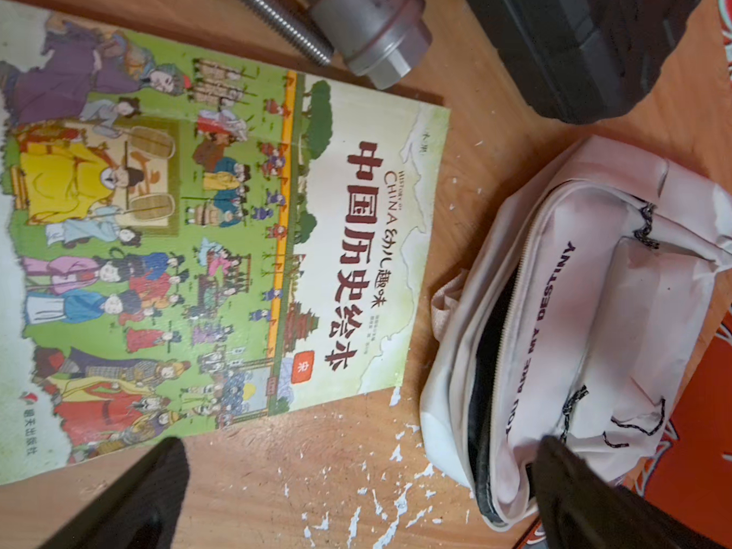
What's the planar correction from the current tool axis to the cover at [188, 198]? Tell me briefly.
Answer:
Shift 7.9 centimeters left and 3.1 centimeters up.
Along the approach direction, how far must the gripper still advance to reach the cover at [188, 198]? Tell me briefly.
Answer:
10.1 centimeters along the approach axis.
